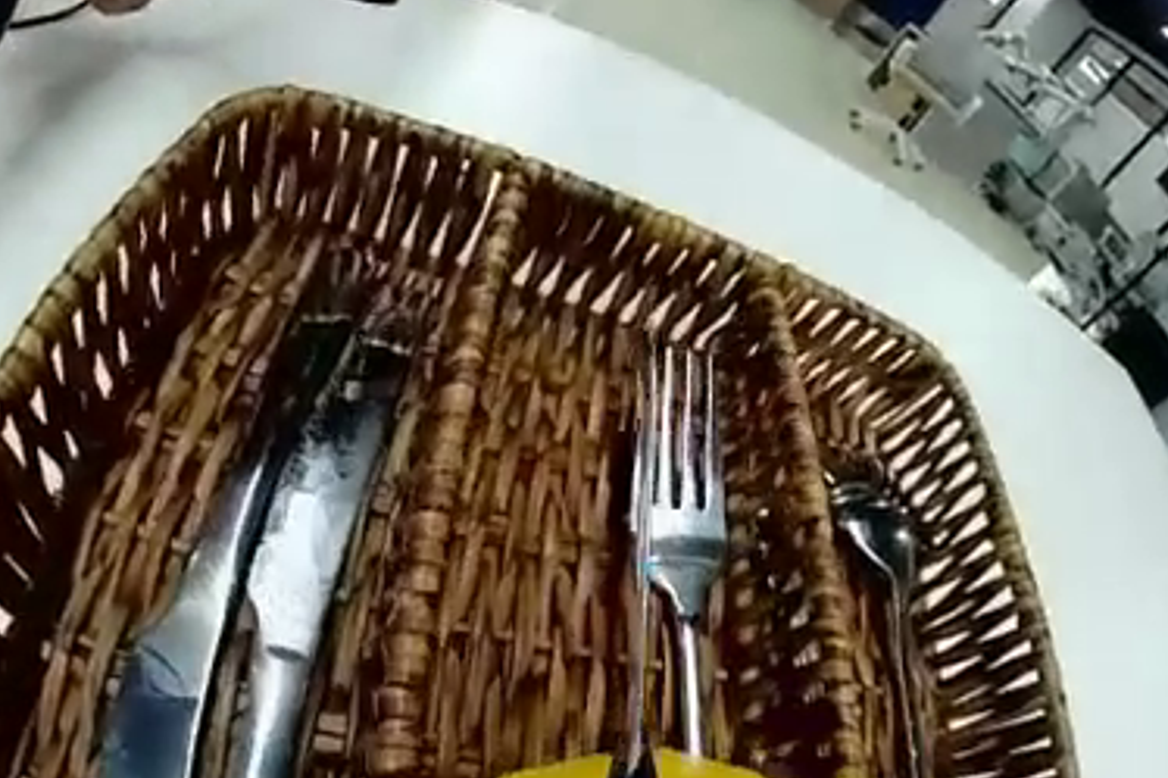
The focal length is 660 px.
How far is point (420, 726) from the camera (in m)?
0.086
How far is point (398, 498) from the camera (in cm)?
14.7
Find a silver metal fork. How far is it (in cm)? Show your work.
Pixel: (688, 479)
Endpoints: (648, 551), (726, 551)
Span in the image = 726 - 648 = 78 px
True span ≈ 2.0 cm
Depth = focal length · true span / span in the image = 660 · 2.0 / 78 = 16.9 cm
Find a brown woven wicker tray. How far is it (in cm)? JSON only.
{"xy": [473, 667], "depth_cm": 13.3}
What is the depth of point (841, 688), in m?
0.121
